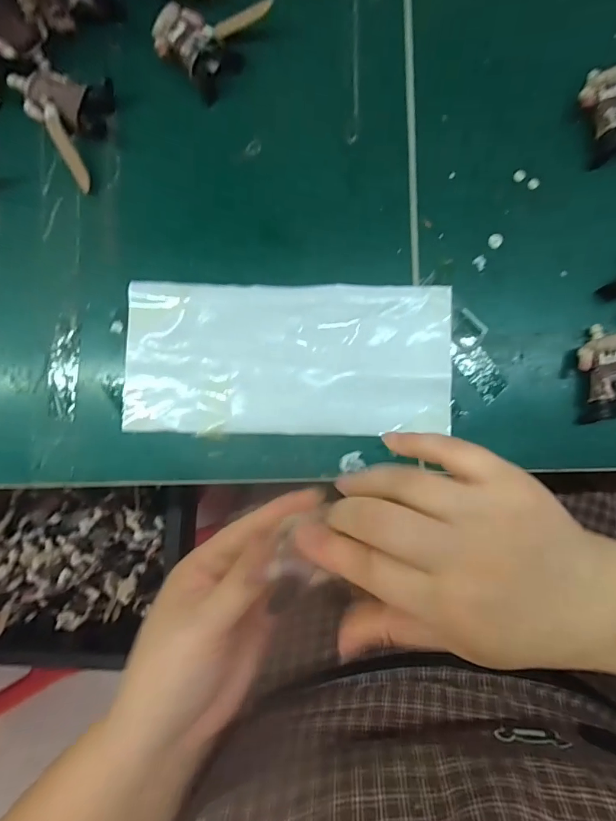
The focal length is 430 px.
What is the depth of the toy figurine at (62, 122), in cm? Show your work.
Endpoints: (9, 74), (91, 189)
Physical size: about 9.4 cm
Apparent size = sqrt((91 - 9)^2 + (189 - 74)^2) = 141 px
Distance from the camera = focal length * physical size / apparent size = 430 * 9.4 / 141 = 28.7 cm
